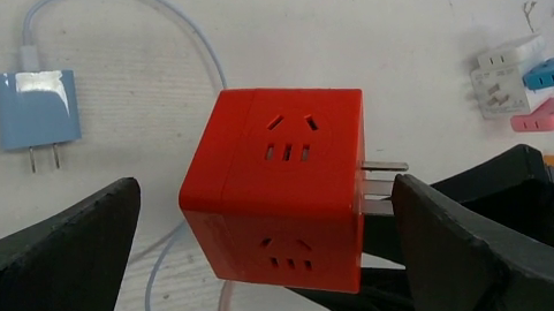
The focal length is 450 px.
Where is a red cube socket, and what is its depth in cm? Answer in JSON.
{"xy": [273, 190], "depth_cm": 14.3}
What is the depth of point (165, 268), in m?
0.307
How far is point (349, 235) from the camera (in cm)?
14.1
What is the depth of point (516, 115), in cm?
50.0
